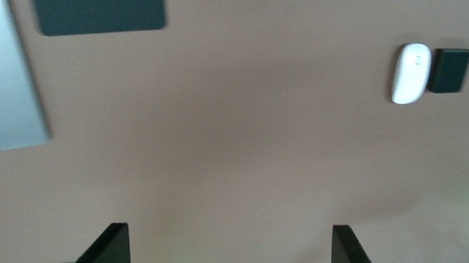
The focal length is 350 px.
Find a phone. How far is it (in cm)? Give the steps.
Position in the image: (449, 69)
Opposite edges: (444, 92), (453, 49)
Size in the image = sqrt((453 - 444)**2 + (92 - 49)**2) = 44 px
Real size ~ 8.3 cm
Distance from the camera = focal length * real size / size in the image = 350 * 8.3 / 44 = 66.0 cm
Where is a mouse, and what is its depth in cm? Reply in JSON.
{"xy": [410, 73], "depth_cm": 61.2}
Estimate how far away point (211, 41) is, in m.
0.511
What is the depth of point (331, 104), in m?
0.614
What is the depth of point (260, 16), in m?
0.519
